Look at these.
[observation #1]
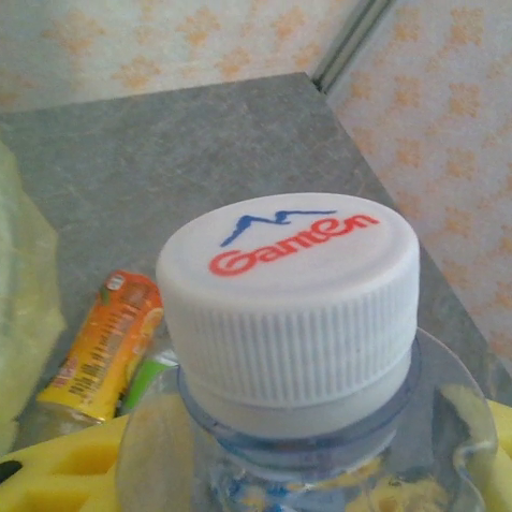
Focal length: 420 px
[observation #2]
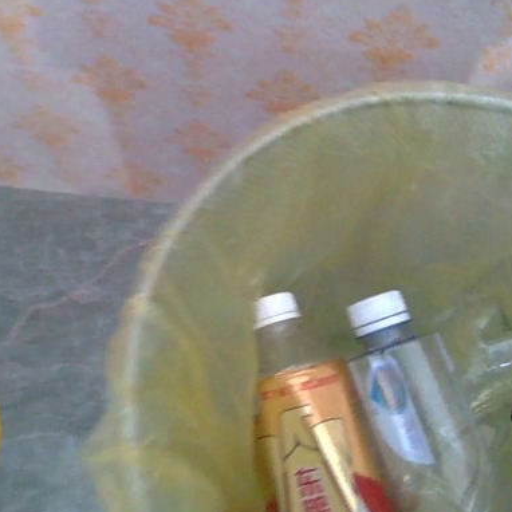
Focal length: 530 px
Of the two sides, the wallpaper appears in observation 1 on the right.
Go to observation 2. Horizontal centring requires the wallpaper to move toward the right.
